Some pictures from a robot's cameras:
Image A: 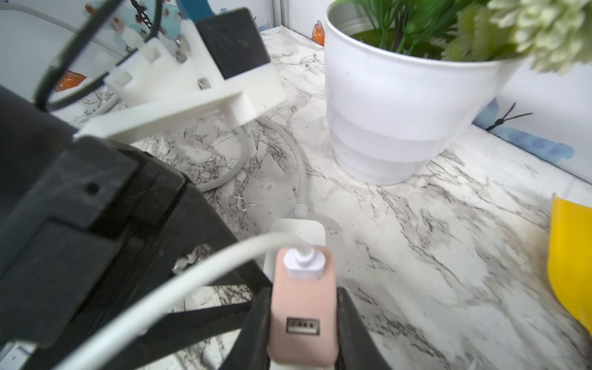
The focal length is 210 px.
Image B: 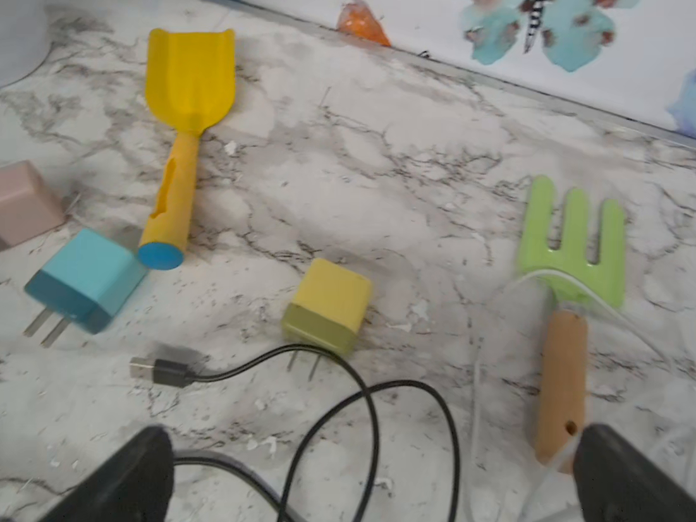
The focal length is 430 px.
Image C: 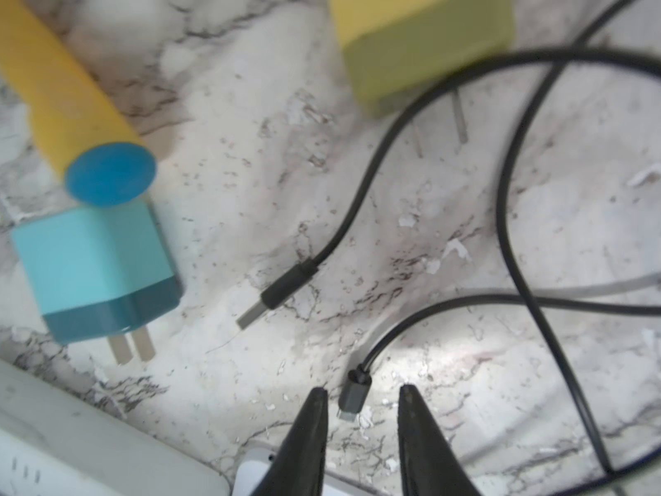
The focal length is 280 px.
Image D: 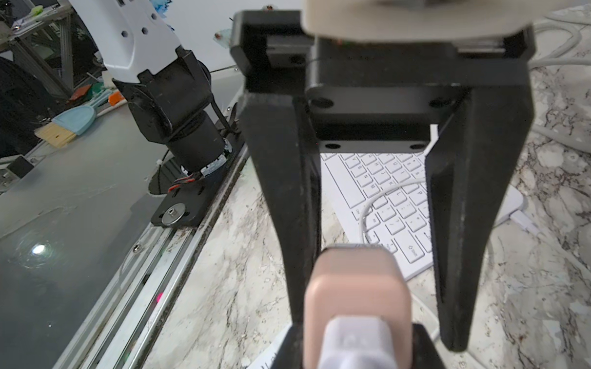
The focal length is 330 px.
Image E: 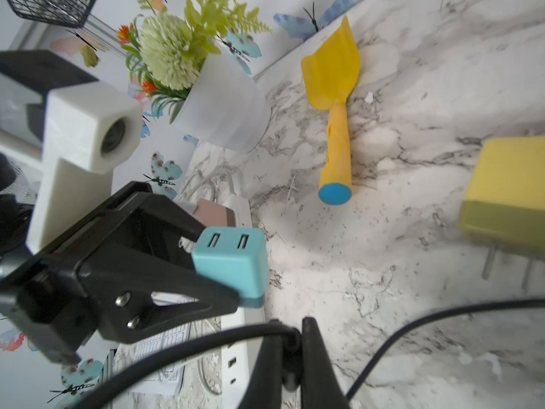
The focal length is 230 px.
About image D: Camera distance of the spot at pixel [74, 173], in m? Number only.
0.638
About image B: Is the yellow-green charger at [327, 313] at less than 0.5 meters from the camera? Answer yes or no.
Yes.
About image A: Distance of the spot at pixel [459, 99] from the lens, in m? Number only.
0.113
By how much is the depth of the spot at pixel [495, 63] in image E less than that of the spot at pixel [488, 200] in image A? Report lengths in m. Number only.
0.058
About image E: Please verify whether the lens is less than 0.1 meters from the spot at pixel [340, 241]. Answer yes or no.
No.
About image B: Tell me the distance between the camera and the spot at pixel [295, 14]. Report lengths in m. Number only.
0.421
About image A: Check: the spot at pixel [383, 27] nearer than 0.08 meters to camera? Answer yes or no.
No.
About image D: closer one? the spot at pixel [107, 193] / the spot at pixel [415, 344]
spot at pixel [415, 344]
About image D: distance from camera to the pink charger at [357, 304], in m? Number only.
0.078
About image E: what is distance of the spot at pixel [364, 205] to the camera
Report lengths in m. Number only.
0.176
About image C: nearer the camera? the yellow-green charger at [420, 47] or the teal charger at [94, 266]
yellow-green charger
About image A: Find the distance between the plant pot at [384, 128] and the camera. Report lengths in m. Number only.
0.138
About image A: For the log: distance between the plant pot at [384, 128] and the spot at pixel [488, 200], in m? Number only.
0.140
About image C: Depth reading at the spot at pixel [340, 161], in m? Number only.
0.101
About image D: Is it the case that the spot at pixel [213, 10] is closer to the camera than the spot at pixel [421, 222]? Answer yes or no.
No.
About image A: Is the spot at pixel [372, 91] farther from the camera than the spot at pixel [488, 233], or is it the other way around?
spot at pixel [488, 233]
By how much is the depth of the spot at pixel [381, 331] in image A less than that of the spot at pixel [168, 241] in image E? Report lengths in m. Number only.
0.025
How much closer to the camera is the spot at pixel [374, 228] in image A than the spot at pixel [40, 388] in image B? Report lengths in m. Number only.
0.070
